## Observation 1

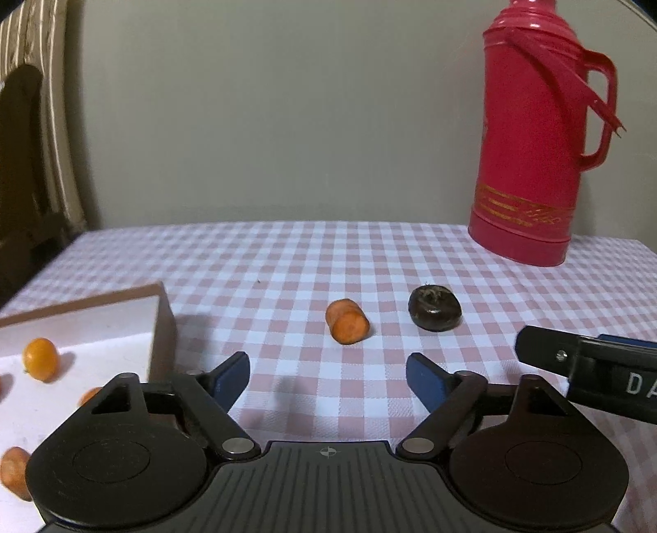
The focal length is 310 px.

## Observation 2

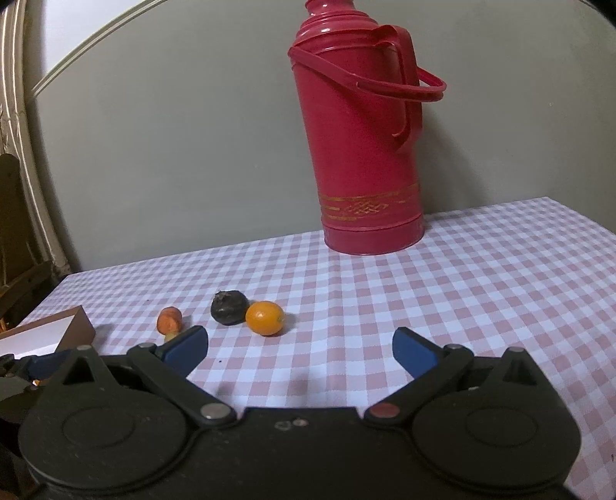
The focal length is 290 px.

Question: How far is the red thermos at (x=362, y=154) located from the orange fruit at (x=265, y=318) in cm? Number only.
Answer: 21.5

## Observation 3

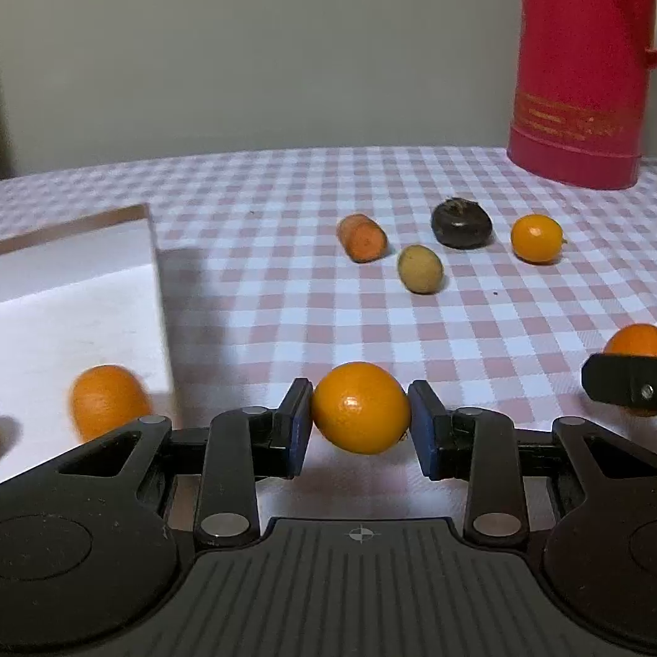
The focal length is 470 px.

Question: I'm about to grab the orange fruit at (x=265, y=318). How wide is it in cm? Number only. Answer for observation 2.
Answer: 3.7

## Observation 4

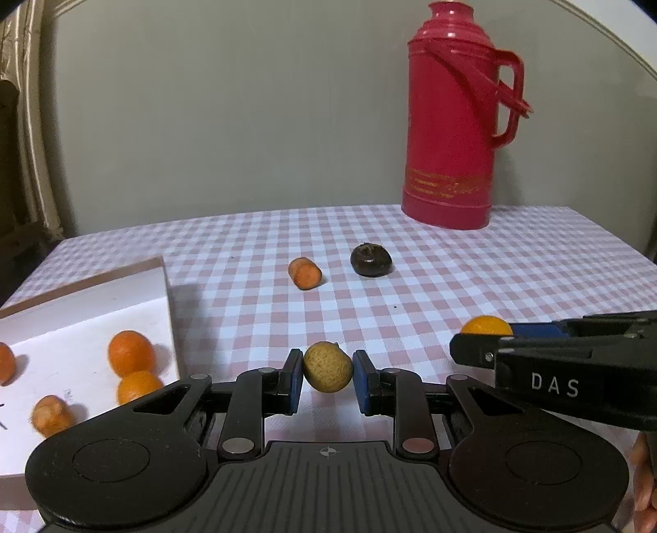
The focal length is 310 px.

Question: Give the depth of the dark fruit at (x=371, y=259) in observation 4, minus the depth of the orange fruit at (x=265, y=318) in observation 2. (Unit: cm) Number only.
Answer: 5.8

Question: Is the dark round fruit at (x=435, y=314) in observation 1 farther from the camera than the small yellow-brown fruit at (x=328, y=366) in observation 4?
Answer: Yes.

